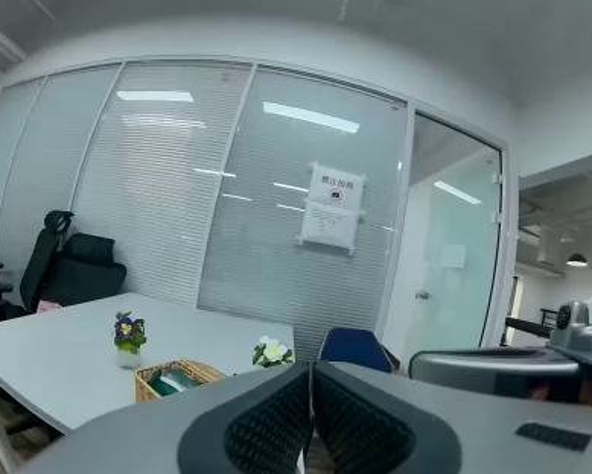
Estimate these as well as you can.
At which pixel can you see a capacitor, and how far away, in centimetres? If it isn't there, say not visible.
not visible
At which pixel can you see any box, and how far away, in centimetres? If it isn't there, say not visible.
[177, 377], 45 cm
